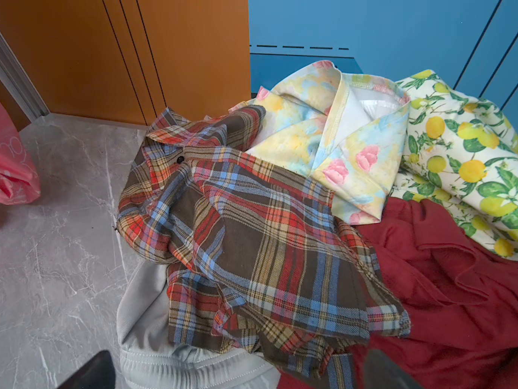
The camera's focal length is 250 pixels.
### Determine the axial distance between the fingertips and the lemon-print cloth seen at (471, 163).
20.5 cm.

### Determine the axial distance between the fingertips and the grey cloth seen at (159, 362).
9.9 cm.

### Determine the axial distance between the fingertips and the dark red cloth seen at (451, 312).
11.8 cm.

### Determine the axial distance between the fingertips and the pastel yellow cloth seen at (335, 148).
26.8 cm.

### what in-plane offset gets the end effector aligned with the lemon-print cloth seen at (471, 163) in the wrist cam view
25.5 cm to the right and 1.4 cm up.

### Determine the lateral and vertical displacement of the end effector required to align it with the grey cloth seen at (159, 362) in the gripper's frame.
7.4 cm to the left and 13.9 cm down.

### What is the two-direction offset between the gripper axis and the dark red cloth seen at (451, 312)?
21.1 cm to the right and 10.0 cm down.

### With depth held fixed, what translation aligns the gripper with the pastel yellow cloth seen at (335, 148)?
12.9 cm to the right and 1.6 cm up.

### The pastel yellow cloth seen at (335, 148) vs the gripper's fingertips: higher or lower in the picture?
Higher.

